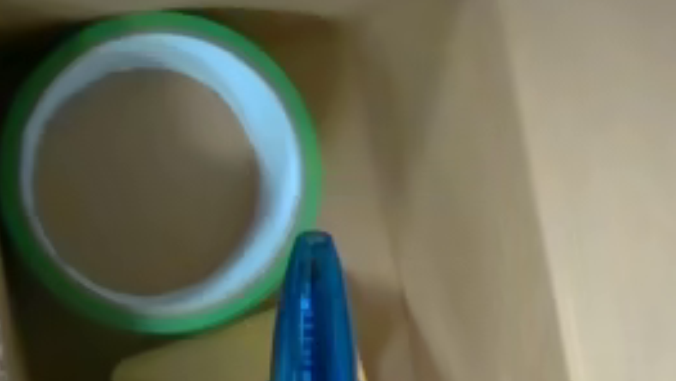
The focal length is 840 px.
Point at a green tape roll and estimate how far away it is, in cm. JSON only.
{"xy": [168, 42], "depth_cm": 24.1}
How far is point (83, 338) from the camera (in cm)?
26.9
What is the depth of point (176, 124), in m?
0.284
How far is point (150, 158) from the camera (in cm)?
28.1
